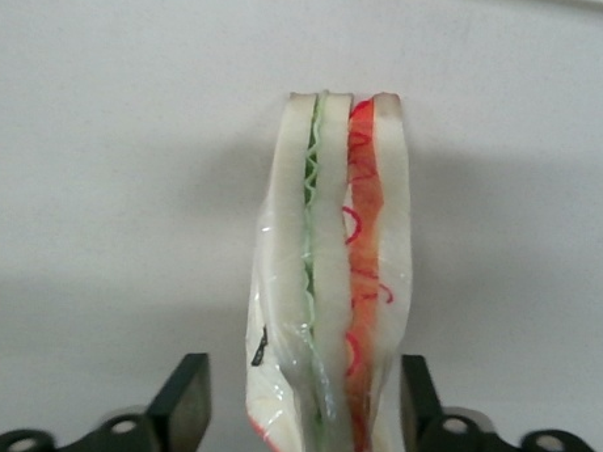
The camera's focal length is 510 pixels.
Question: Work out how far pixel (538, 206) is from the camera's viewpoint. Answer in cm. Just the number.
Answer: 22.6

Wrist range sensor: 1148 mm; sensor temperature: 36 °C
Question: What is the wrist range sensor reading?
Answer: 1148 mm

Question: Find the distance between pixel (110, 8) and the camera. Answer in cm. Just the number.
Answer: 19.9

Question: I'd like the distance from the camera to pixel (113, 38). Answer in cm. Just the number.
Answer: 20.2

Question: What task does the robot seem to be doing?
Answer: It seems to be lining up its gripper to pick up a wrapped sandwich.

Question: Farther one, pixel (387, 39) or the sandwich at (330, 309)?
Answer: pixel (387, 39)

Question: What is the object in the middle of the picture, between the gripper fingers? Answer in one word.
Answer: Sandwich

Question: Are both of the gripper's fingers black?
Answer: Yes, both are black.

